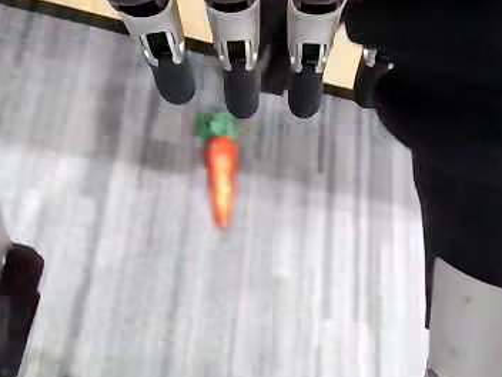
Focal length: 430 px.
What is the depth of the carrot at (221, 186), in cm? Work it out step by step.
Physical size ≈ 14.5 cm
Endpoints: (221, 136), (221, 227)
Size in the image = 227 − 136 = 91 px
Depth = focal length × physical size / size in the image = 430 × 14.5 / 91 = 68.5 cm
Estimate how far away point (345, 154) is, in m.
0.796
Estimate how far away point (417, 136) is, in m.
0.071
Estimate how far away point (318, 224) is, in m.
0.734
